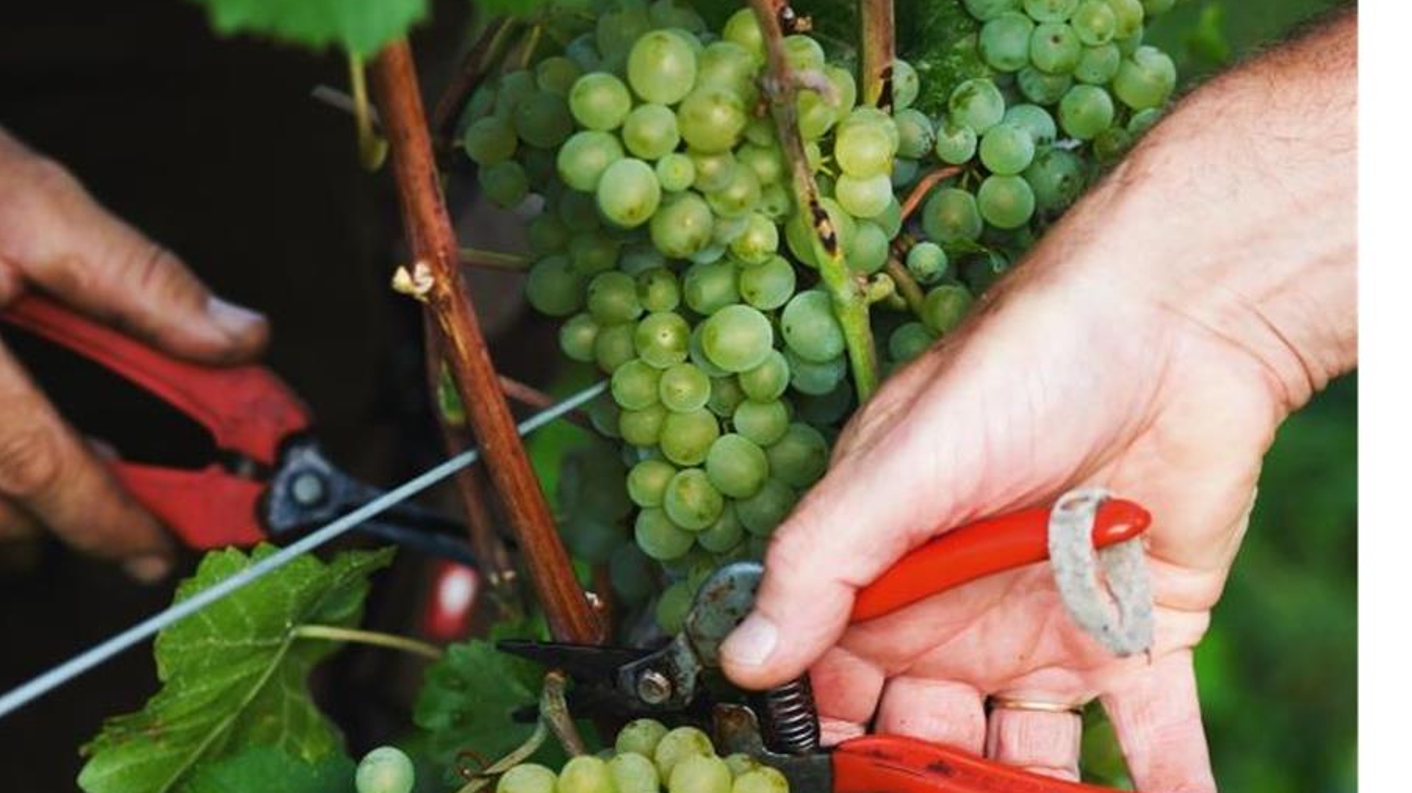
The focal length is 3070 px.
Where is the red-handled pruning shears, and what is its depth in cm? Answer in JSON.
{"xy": [886, 756], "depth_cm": 77.6}
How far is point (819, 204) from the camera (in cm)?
74.1
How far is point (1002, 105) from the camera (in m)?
0.789
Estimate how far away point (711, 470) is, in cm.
77.9
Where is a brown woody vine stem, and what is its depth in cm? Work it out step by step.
Location: (473, 349)
Edge pixels: (376, 61), (569, 638)
Size in the image = √((569 − 376)² + (638 − 61)²) = 608 px
Physical size ≈ 15.4 cm
Depth = focal length × physical size / size in the image = 3070 × 15.4 / 608 = 77.8 cm
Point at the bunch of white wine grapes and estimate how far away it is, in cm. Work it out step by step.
Location: (687, 272)
Edge pixels: (655, 5), (677, 620)
Size in the image = √((677 − 655)² + (620 − 5)²) = 615 px
Physical size ≈ 15.5 cm
Depth = focal length × physical size / size in the image = 3070 × 15.5 / 615 = 77.4 cm
